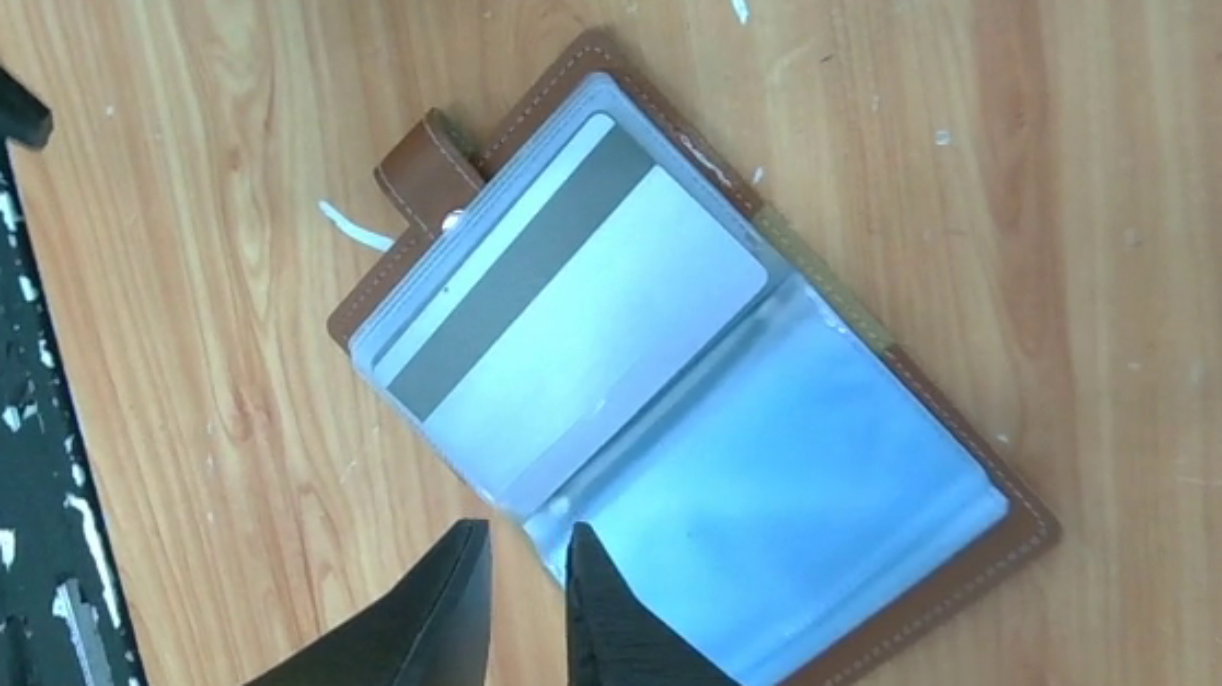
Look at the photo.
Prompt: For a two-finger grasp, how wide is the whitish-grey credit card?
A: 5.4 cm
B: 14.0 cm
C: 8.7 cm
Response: A

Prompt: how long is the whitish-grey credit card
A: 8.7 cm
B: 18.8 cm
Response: A

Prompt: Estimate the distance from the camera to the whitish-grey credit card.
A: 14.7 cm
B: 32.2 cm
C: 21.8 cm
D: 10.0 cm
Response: C

